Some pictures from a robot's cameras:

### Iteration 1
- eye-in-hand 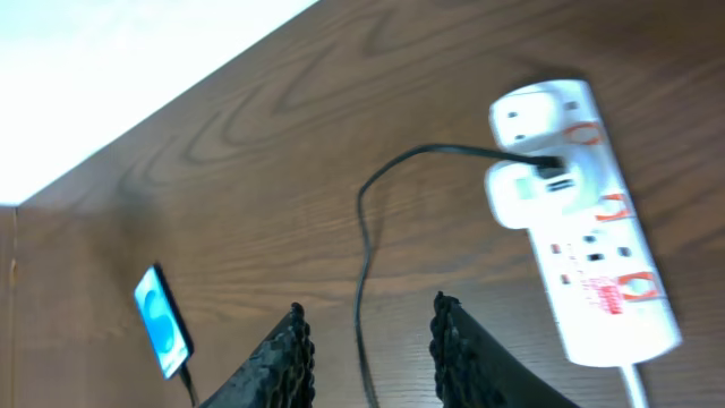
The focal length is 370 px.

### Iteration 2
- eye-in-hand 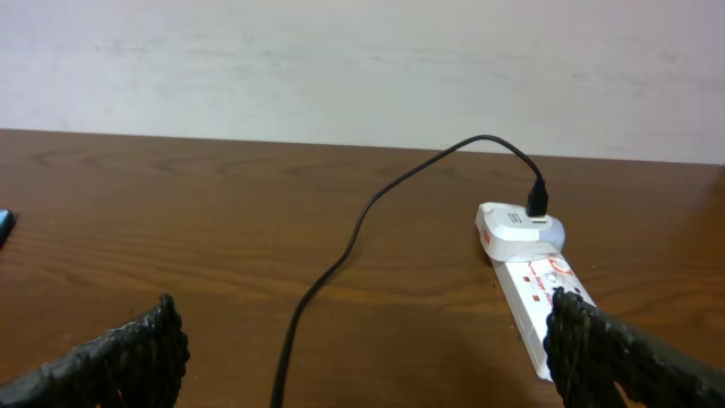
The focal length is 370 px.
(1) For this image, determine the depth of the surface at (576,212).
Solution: The camera is separated from the surface at (576,212) by 453 mm.
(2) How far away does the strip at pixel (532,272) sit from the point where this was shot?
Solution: The strip at pixel (532,272) has a depth from the camera of 320 mm.
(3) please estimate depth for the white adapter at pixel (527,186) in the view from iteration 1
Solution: Relative to the camera, the white adapter at pixel (527,186) in the view from iteration 1 sits at a depth of 246 mm.
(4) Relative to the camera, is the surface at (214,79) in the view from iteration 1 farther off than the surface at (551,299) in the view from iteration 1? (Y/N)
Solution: Y.
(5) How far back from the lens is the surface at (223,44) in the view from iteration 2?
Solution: The depth of the surface at (223,44) in the view from iteration 2 is 548 mm.
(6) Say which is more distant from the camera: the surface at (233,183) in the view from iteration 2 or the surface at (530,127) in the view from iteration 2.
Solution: Comparing how far the surface at (233,183) in the view from iteration 2 and the surface at (530,127) in the view from iteration 2 are from the camera, the farther is the surface at (530,127) in the view from iteration 2.
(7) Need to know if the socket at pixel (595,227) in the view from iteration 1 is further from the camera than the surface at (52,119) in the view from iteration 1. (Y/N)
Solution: N.
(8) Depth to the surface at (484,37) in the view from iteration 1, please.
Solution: From the lens, the surface at (484,37) in the view from iteration 1 is about 326 mm away.
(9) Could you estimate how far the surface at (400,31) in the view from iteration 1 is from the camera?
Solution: The distance from the camera to the surface at (400,31) in the view from iteration 1 comes out to 372 mm.
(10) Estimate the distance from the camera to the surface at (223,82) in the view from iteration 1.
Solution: Seen from the camera, the surface at (223,82) in the view from iteration 1 lies at a depth of 517 mm.
